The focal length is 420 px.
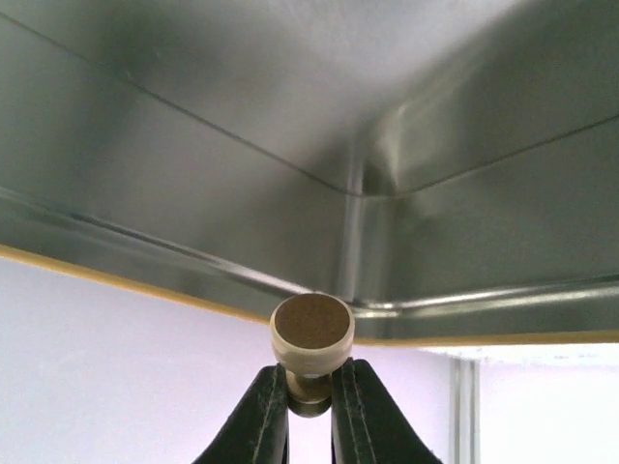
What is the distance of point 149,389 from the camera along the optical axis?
38.8cm

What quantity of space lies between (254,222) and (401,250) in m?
0.051

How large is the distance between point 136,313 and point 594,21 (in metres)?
0.407

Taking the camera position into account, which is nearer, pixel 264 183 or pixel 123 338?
pixel 264 183

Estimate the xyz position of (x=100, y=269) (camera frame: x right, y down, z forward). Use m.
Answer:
(-0.047, 0.008, 0.092)

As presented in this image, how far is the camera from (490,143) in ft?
0.384

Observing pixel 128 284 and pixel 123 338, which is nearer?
pixel 128 284

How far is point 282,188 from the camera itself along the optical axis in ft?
0.427

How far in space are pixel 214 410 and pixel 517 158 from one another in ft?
1.266

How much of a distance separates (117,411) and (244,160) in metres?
0.345

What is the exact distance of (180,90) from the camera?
11.0 centimetres

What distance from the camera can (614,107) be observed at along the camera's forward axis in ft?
0.320

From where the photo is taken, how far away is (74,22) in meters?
0.093

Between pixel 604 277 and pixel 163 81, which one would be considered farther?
pixel 163 81

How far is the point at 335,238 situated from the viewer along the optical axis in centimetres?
14.0

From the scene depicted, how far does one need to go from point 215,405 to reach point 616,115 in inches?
16.11

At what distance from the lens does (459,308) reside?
0.115 meters

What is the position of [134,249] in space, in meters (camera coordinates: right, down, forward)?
(-0.042, 0.004, 0.099)

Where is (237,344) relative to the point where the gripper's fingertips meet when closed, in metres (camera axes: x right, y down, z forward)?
(-0.078, 0.085, 0.343)

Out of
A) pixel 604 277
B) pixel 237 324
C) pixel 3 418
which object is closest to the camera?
pixel 604 277

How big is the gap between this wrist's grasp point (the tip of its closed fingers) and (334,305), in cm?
2.5

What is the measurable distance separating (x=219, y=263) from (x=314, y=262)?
3.3 centimetres

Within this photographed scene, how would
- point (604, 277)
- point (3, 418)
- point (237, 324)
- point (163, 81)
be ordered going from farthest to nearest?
point (237, 324) → point (3, 418) → point (163, 81) → point (604, 277)

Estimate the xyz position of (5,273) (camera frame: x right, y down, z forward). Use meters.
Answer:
(-0.265, 0.036, 0.356)

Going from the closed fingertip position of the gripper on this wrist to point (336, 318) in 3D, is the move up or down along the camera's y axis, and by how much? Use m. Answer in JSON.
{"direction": "up", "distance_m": 0.018}

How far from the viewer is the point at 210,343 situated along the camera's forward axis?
16.75 inches

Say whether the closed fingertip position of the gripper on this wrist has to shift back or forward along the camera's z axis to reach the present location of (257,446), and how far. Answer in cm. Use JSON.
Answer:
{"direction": "back", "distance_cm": 3.8}
